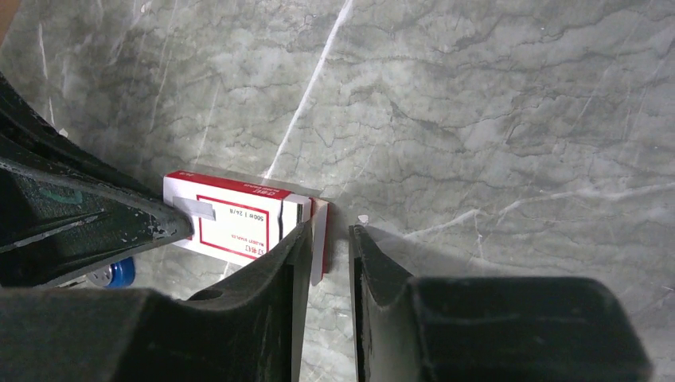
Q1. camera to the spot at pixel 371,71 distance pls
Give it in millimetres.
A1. Looks like 134 millimetres.

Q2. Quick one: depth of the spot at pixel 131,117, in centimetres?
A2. It's 18.9 centimetres away.

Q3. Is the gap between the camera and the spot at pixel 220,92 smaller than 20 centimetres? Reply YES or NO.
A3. YES

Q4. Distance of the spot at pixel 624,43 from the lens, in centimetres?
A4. I'd say 10.3 centimetres.

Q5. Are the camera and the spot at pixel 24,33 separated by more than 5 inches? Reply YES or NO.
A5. YES

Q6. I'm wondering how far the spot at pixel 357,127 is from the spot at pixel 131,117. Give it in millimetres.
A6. roughly 132 millimetres

